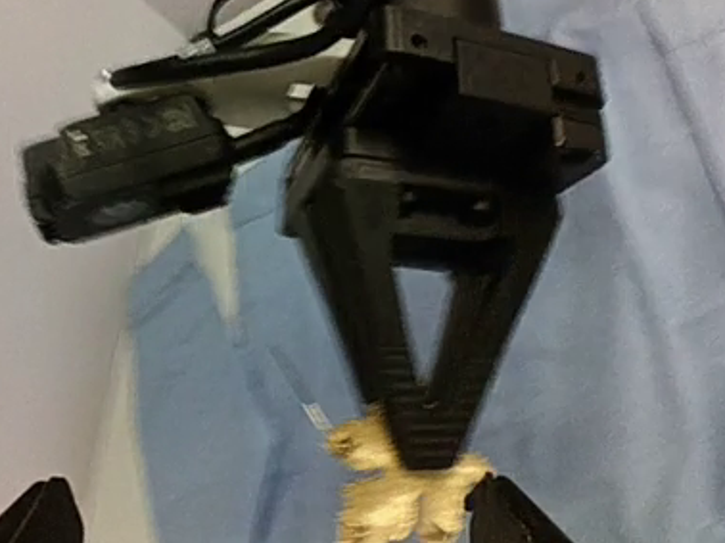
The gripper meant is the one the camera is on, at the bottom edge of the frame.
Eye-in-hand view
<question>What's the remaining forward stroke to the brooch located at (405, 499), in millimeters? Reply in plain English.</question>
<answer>Ignoring sideways offset, the brooch located at (405, 499) is ahead of the fingertips along the gripper's axis by 40mm.</answer>
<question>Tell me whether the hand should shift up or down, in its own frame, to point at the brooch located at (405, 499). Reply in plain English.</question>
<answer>To aim directly at the brooch located at (405, 499), the end effector must shift, in its own frame, down.</answer>
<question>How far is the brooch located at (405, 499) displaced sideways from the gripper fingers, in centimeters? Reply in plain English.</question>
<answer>Laterally, the brooch located at (405, 499) lies away from the gripper tips by 3cm right.</answer>
